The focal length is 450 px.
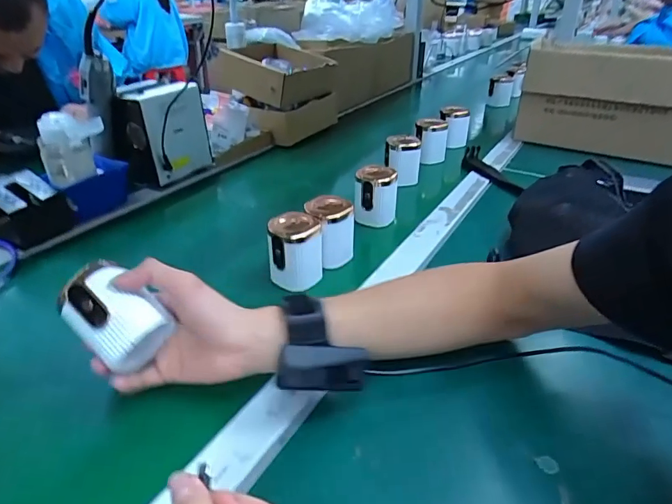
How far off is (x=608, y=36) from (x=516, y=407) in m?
2.535

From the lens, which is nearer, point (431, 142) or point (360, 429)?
point (360, 429)

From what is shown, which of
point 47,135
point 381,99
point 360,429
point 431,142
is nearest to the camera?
point 360,429

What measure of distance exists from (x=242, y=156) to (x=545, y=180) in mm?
528

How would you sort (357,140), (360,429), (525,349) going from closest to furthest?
1. (360,429)
2. (525,349)
3. (357,140)

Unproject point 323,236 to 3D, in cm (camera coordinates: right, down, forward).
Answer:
(-1.5, -1.8, 51.6)

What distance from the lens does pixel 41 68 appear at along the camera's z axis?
2.940ft

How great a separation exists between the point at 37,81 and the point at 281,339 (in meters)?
0.917

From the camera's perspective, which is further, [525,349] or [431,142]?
[431,142]

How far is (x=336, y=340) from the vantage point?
1.230 feet

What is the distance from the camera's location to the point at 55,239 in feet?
1.924

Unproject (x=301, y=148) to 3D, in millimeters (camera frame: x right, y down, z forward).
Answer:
(-74, -222, 953)

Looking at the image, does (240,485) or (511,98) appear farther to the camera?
(511,98)

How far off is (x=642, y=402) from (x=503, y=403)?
10.5 cm

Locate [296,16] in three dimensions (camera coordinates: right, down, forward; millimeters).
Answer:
(-117, -683, 1281)

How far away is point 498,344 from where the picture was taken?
415 mm

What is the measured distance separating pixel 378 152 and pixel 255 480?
43.60 inches

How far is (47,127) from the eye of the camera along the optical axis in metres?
0.582

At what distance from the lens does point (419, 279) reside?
40.6 centimetres

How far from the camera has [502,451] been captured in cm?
36.7

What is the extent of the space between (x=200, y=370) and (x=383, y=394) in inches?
6.07

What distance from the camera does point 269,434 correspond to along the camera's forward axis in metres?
0.339

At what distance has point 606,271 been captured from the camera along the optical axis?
1.056 ft
